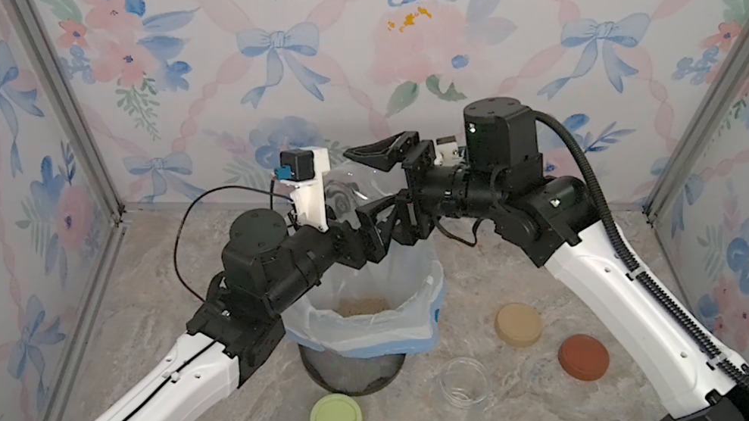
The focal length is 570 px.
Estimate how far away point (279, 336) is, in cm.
60.3
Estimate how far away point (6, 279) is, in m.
0.90
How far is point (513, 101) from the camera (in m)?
0.57
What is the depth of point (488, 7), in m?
0.94
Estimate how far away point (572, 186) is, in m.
0.55
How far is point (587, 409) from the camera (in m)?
0.94
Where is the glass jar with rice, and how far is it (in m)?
(467, 382), 0.971 m
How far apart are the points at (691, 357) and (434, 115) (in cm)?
72.7
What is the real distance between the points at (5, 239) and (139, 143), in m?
0.35
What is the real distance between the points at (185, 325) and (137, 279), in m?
0.61
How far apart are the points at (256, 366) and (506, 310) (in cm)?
61.2
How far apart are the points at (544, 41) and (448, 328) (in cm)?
53.2
